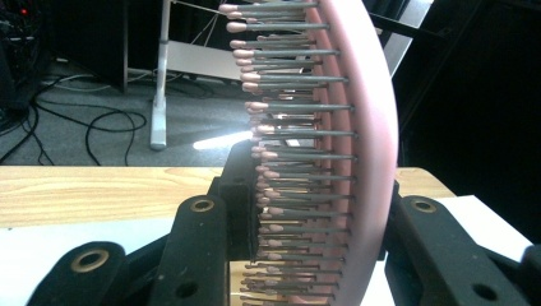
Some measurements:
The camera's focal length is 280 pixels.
the brush at (364,158) vs the surface at (188,154) closest: brush at (364,158)
